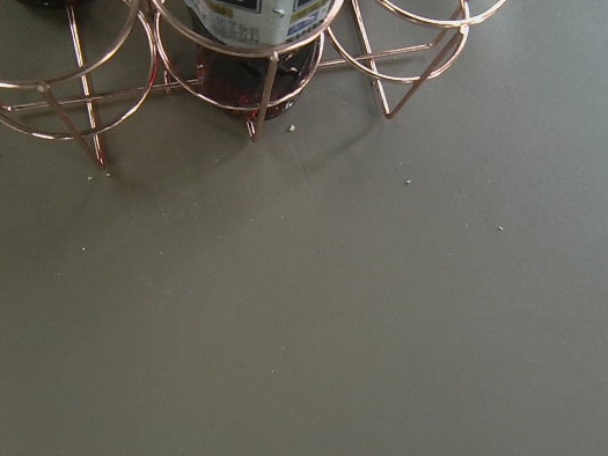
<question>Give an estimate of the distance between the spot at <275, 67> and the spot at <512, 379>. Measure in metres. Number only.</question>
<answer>0.244</answer>
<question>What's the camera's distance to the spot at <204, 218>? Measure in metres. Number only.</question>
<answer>0.323</answer>
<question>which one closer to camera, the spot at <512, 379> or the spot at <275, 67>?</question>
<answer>spot at <275, 67></answer>
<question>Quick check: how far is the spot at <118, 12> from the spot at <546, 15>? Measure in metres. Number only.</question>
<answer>0.297</answer>
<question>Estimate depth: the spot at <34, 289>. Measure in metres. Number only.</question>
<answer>0.302</answer>
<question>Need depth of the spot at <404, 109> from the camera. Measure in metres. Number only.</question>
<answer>0.357</answer>
